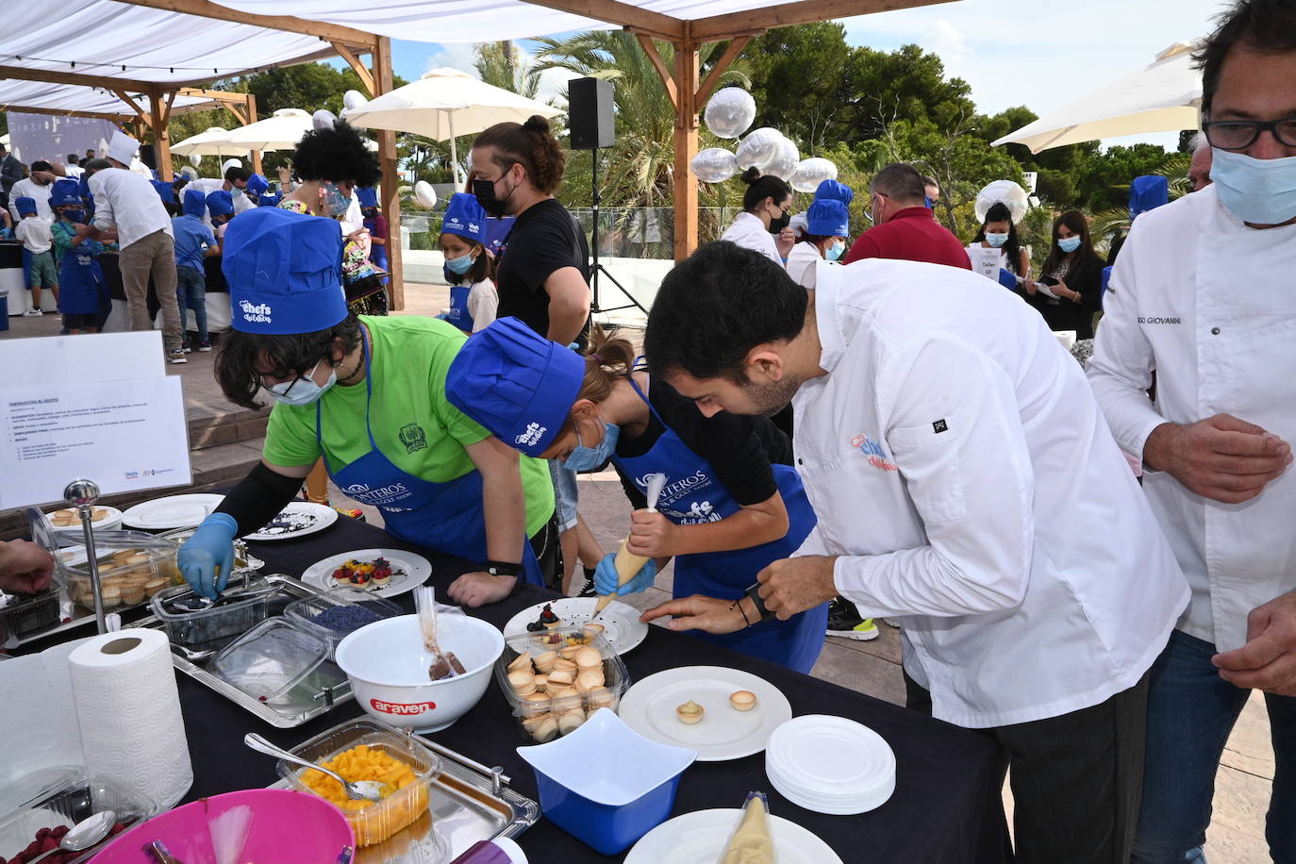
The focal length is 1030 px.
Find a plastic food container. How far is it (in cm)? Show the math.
Pixel: (606, 781)
Opposite edges: (536, 779), (678, 785)
Span in pixels = sqrt((678 - 536)^2 + (785 - 779)^2) = 142 px
Physical span: about 19.3 cm
Distance = focal length * physical span / span in pixels = 1030 * 19.3 / 142 = 140.0 cm
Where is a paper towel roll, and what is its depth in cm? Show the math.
Pixel: (132, 713)
Opposite edges: (107, 634), (162, 808)
Span in pixels = sqrt((162 - 107)^2 + (808 - 634)^2) = 182 px
Physical span: about 24.5 cm
Distance = focal length * physical span / span in pixels = 1030 * 24.5 / 182 = 138.7 cm
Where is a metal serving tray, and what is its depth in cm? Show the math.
Pixel: (302, 694)
Opposite edges: (136, 622), (352, 697)
Span in pixels = sqrt((352 - 136)^2 + (697 - 622)^2) = 229 px
Physical span: about 37.4 cm
Distance = focal length * physical span / span in pixels = 1030 * 37.4 / 229 = 168.2 cm
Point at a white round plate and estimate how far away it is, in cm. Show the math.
Pixel: (716, 705)
Opposite edges: (621, 704), (790, 718)
Span in pixels = sqrt((790 - 621)^2 + (718 - 704)^2) = 170 px
Physical span: about 26.8 cm
Distance = focal length * physical span / span in pixels = 1030 * 26.8 / 170 = 162.4 cm
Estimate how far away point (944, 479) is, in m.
1.414
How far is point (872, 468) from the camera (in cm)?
157.5
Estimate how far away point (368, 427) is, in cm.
220.4
